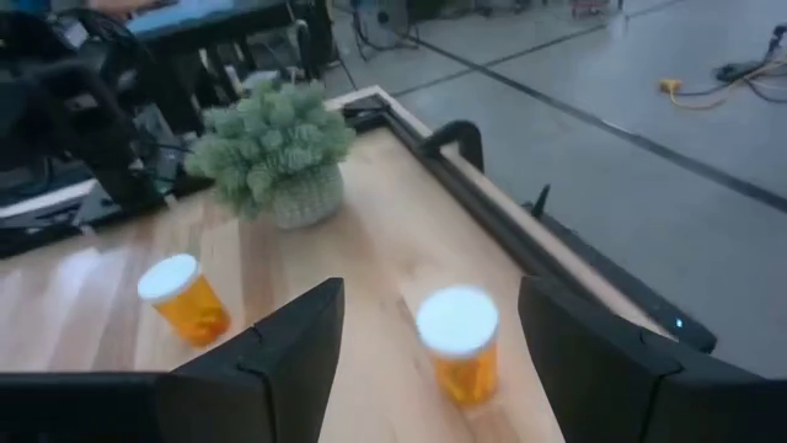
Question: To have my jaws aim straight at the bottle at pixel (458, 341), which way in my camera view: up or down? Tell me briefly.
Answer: Down.

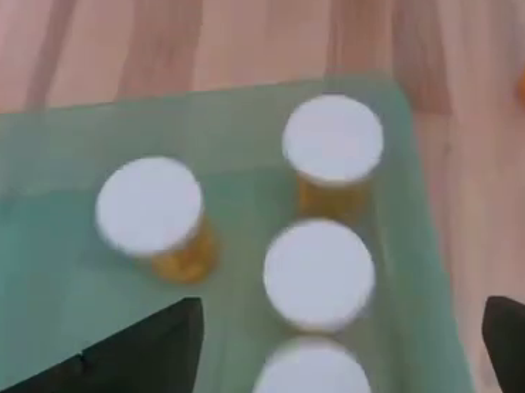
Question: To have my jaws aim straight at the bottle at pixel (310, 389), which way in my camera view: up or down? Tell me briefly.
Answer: Down.

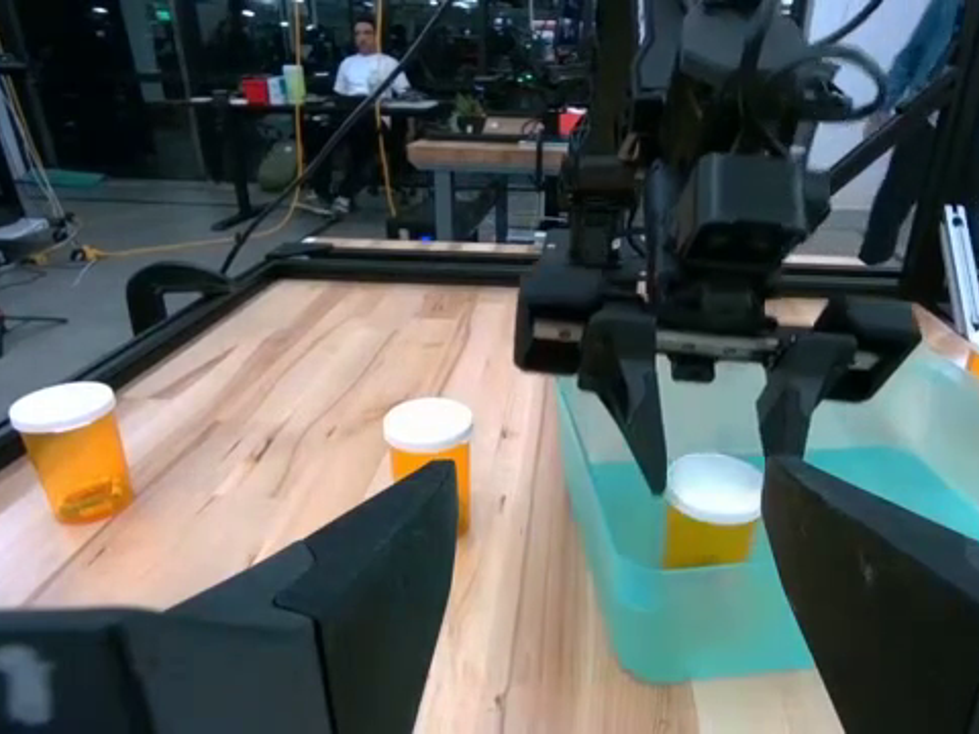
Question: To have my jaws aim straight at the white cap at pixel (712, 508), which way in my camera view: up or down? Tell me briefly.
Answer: Down.

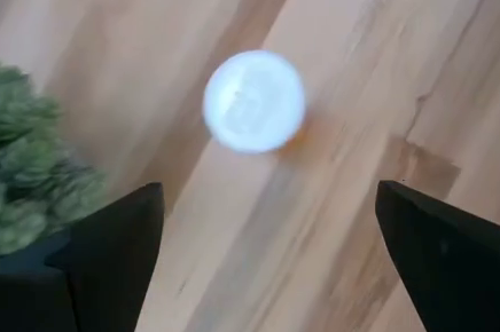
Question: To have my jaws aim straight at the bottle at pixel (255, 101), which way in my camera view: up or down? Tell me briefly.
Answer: Up.

